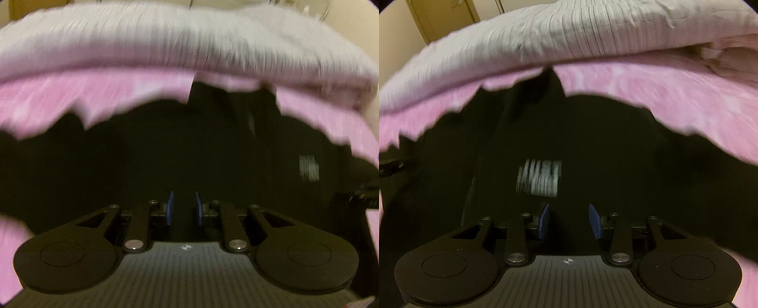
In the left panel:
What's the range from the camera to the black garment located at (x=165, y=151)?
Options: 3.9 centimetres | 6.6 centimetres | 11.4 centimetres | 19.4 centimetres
19.4 centimetres
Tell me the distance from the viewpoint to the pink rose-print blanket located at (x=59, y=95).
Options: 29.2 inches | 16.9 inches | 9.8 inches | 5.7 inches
9.8 inches
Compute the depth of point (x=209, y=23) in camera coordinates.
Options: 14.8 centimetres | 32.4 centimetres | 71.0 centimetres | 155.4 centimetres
32.4 centimetres
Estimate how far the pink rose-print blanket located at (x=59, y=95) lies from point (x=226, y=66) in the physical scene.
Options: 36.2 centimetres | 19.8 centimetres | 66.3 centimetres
36.2 centimetres
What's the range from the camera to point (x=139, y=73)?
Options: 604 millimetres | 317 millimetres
317 millimetres
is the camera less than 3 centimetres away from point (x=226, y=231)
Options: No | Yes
No
